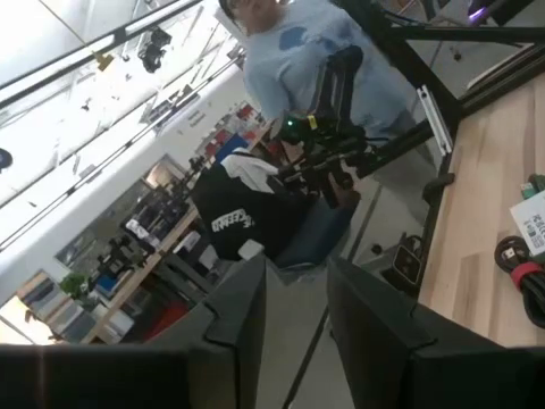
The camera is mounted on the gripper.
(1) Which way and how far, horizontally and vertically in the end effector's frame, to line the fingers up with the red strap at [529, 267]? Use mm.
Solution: right: 242, then down: 119
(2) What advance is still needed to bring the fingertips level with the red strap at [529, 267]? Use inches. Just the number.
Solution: 8
